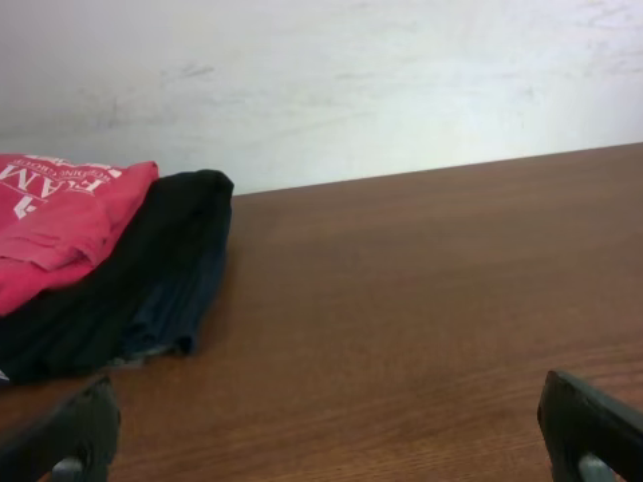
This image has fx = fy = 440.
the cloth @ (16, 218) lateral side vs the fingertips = left
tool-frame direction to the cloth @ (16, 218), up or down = down
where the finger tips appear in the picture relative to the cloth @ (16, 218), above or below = below
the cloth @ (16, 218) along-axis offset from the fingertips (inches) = 10.9
